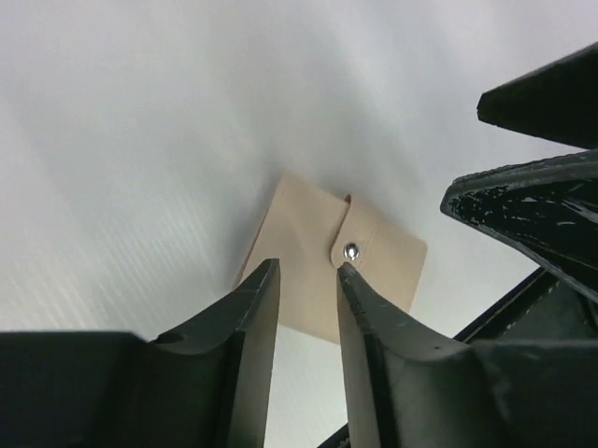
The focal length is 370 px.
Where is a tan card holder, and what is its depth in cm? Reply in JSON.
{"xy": [316, 231], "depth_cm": 20.2}
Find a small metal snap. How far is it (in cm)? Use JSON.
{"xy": [351, 251], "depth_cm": 20.6}
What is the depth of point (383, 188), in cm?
23.8
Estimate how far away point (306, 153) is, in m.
0.218
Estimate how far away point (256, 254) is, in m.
0.191
